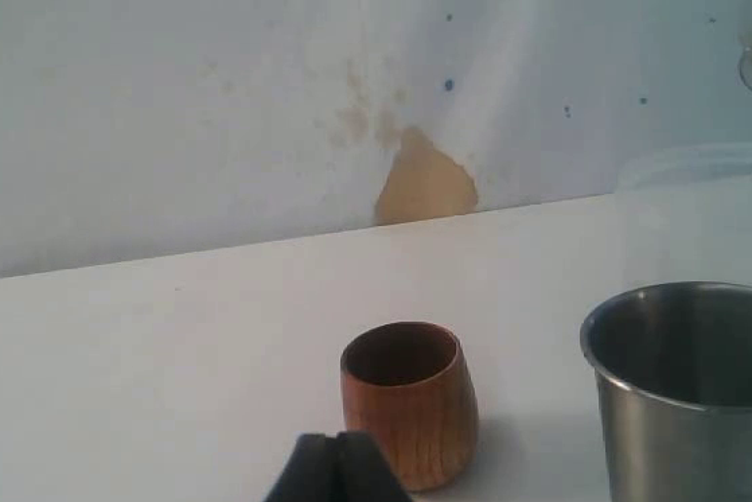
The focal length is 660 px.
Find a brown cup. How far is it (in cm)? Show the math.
Location: (409, 401)
Edges: (393, 324), (426, 490)
Apparent span = sqrt((426 - 393)^2 + (490 - 324)^2) = 169 px
Actual span: about 9.0 cm
Distance = focal length * actual span / apparent span = 660 * 9.0 / 169 = 35.1 cm
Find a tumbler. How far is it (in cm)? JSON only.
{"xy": [682, 446], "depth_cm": 22.2}
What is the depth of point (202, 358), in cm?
53.4
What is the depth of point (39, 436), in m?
0.477
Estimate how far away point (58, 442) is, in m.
0.466
